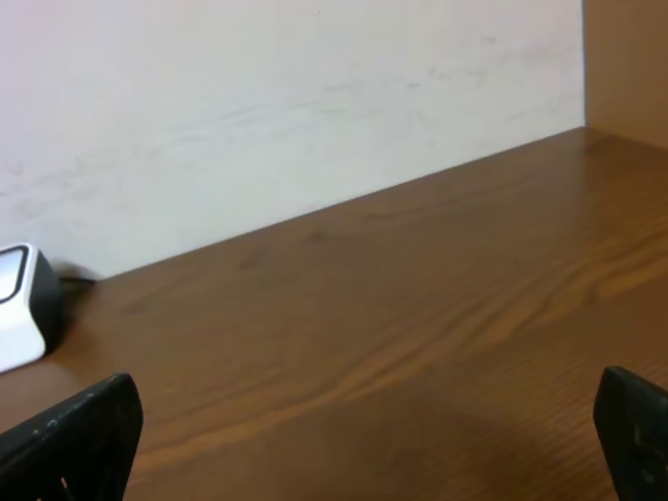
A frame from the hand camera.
estimated 3D distance, the spot at x=240, y=316 to the spot at x=132, y=277: 212 mm
spatial distance the spot at x=297, y=291 to the spot at x=437, y=248: 154 mm
farther of the spot at x=132, y=277 and the spot at x=297, y=291: the spot at x=132, y=277
measured depth of the spot at x=240, y=316: 450 mm
sensor-to-spot at x=138, y=327 distance: 477 mm
depth reading for the spot at x=437, y=248: 475 mm
farther one between the spot at x=173, y=404 and the spot at x=124, y=156: the spot at x=124, y=156
